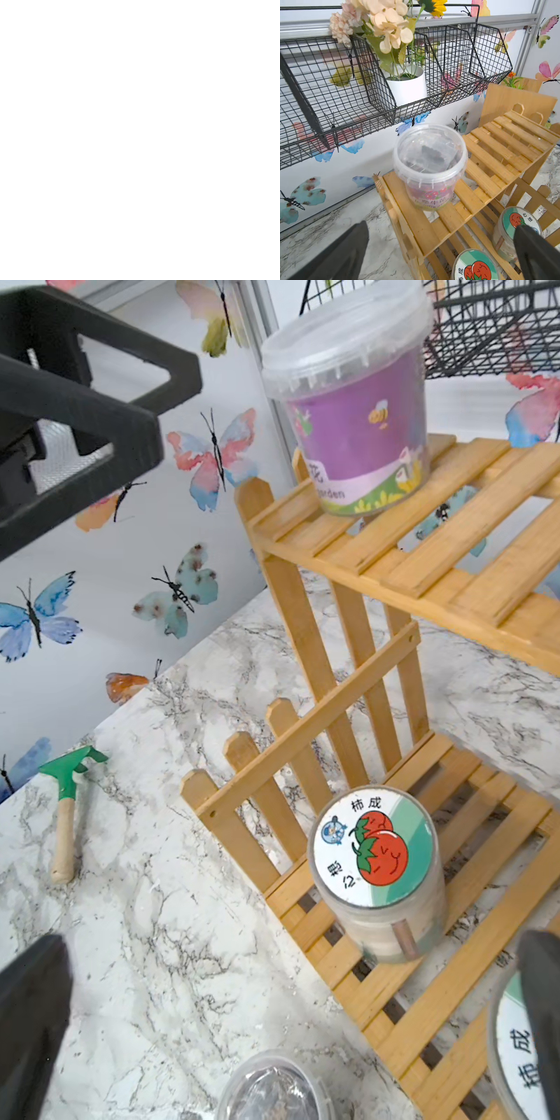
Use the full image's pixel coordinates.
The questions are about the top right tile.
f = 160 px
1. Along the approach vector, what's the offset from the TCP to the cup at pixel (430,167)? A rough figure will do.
Roughly 4cm
